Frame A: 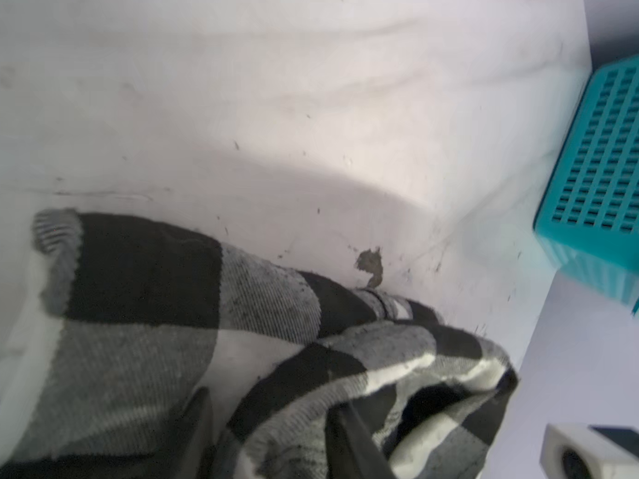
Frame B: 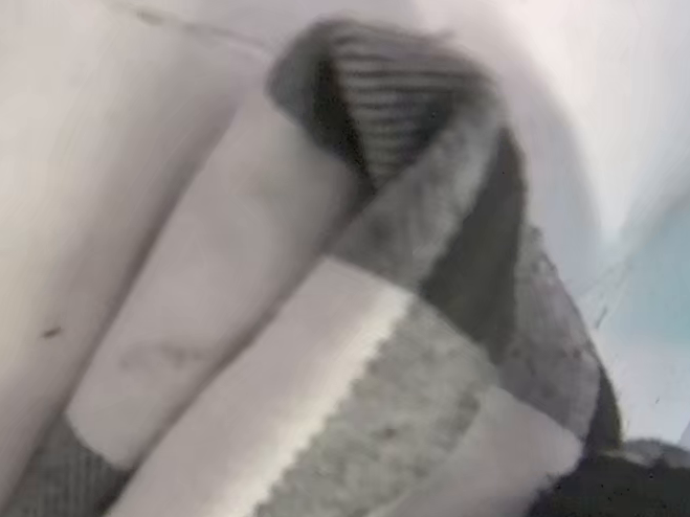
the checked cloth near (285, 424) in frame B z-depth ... 3 inches
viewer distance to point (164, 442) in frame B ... 3 inches
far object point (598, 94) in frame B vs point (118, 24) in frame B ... Point (598, 94) in frame B
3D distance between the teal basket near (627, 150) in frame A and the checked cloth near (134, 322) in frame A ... 18 inches
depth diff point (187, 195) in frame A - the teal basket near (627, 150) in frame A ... -10 inches
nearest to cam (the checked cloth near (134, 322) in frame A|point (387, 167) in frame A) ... The checked cloth near (134, 322) in frame A
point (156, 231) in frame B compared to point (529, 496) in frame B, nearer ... Point (156, 231) in frame B
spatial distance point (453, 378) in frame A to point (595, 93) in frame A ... 16 inches
